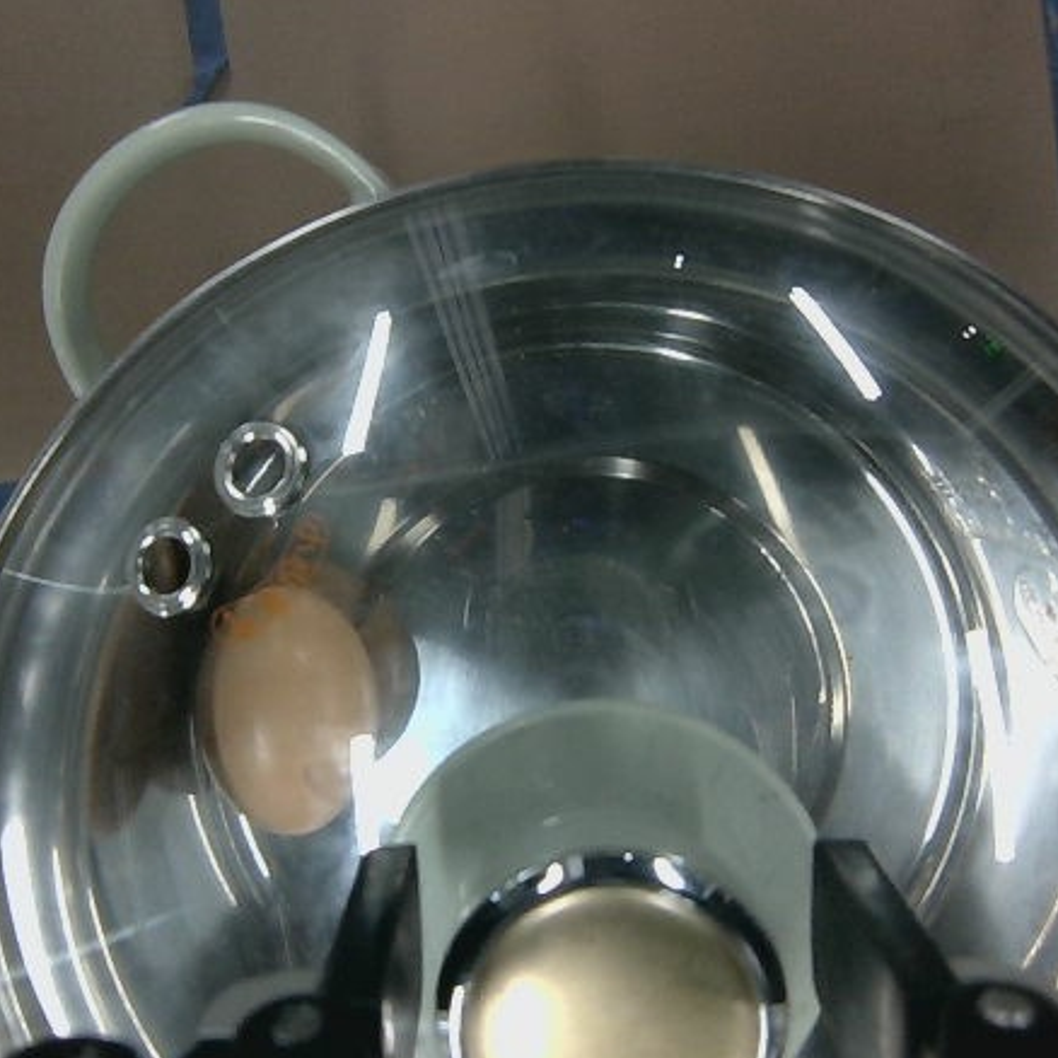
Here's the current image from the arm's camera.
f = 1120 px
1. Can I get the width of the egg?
40 mm
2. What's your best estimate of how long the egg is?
58 mm
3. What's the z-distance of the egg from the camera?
260 mm
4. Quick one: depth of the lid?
279 mm
